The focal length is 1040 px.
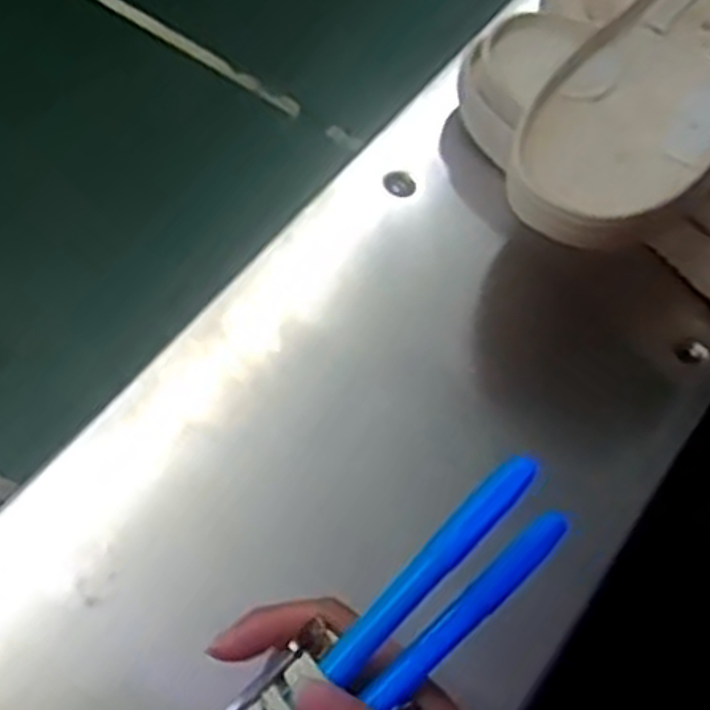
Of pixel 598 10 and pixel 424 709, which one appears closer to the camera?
pixel 424 709

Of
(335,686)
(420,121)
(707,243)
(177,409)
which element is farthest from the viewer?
(420,121)

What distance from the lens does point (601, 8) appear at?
0.68 m

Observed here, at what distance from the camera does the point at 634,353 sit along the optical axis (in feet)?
2.03

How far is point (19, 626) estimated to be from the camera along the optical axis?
42.8 centimetres

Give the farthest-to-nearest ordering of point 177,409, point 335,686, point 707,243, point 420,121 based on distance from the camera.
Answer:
point 420,121, point 707,243, point 177,409, point 335,686

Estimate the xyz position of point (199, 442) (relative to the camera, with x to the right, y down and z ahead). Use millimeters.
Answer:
(-75, 42, 494)

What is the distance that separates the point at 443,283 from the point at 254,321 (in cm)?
12.9

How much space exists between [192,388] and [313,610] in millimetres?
200

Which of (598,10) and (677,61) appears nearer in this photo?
(677,61)

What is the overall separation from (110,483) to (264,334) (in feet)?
0.38

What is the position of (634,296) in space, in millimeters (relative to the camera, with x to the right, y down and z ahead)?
(156, -33, 617)

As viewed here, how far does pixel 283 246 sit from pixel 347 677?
0.983 ft

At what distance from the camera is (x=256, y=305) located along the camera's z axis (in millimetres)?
538

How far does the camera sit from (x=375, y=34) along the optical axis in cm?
100.3

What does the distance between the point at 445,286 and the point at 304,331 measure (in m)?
0.11

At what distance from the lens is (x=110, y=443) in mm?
481

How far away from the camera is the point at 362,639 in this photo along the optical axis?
0.31m

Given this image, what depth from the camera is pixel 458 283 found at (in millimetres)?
618

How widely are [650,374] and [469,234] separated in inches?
5.18

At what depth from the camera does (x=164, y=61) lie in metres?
0.67

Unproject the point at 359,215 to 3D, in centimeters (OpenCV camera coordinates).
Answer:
(0.1, -7.7, 58.5)
